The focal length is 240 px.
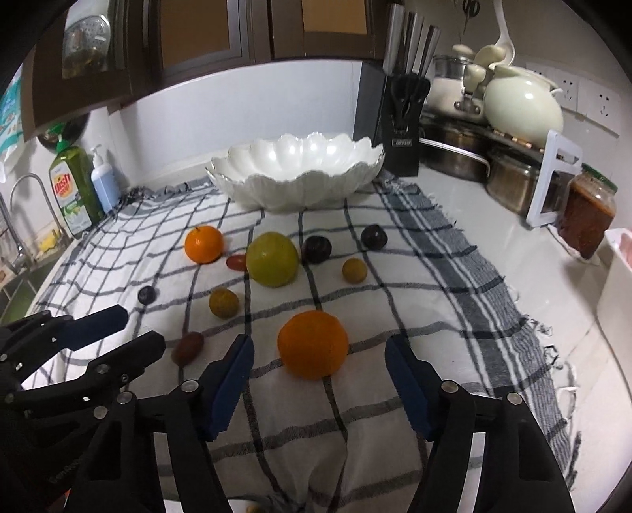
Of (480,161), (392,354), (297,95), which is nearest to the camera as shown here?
(392,354)

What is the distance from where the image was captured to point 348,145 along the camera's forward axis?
0.420 meters

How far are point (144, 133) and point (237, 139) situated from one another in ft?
0.775

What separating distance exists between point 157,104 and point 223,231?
1.300 feet

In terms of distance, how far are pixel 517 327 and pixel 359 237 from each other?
0.633 feet

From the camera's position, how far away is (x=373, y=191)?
367 millimetres

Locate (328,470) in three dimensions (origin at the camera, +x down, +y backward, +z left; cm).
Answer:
(11.1, -10.2, -0.5)

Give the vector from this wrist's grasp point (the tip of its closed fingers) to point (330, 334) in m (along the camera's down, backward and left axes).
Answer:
(0.001, -0.012, -0.005)

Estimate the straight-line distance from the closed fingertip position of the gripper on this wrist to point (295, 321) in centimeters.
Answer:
2.7

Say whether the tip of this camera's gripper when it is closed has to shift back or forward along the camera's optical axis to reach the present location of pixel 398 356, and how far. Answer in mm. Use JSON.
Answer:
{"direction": "back", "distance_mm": 33}

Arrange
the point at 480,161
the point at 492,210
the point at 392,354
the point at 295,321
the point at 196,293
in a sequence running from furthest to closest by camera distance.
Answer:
the point at 480,161
the point at 492,210
the point at 196,293
the point at 295,321
the point at 392,354

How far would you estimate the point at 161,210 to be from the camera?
39.0 centimetres

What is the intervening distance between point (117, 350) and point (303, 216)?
0.265 metres

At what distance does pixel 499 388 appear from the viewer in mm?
124

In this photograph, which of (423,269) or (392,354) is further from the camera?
(423,269)

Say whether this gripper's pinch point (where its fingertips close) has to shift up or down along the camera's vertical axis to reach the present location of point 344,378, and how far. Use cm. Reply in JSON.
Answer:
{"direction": "down", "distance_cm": 3.3}

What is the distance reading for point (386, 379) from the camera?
0.145 metres

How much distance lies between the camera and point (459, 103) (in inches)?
13.24

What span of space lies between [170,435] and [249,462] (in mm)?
88

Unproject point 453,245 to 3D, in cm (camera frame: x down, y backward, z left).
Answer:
(-3.0, -25.0, -15.4)

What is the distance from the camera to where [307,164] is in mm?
450

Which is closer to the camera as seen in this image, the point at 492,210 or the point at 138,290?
the point at 138,290

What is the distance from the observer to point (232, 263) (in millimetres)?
238

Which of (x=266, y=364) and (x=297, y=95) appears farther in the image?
(x=297, y=95)

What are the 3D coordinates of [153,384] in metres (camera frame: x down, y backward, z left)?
(0.088, -0.142, 0.129)

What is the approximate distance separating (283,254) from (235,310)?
0.062 metres

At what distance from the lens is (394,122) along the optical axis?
358 millimetres
